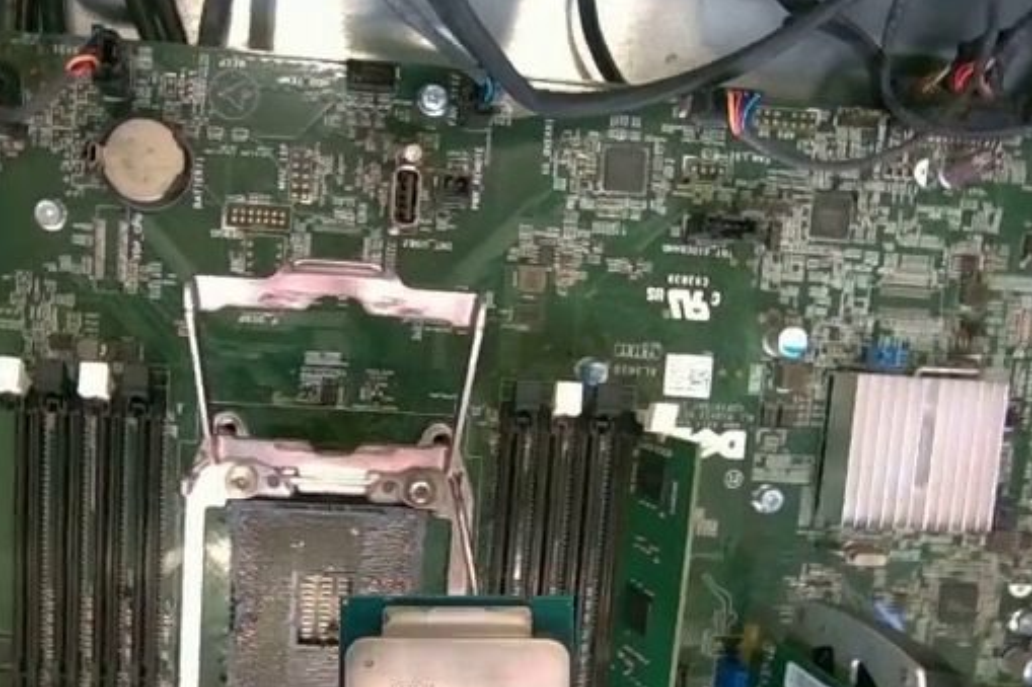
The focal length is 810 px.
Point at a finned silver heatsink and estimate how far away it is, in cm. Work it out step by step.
Location: (917, 448)
Edges: (825, 447), (1000, 456)
Size in the image = sqrt((1000 - 825)**2 + (456 - 447)**2) = 175 px
Physical size ~ 4.7 cm
Distance = focal length * physical size / size in the image = 810 * 4.7 / 175 = 21.8 cm
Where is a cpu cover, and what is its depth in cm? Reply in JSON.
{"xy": [323, 286], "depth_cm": 16.3}
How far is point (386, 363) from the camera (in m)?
0.212
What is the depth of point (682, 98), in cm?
21.0
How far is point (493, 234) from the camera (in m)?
0.210
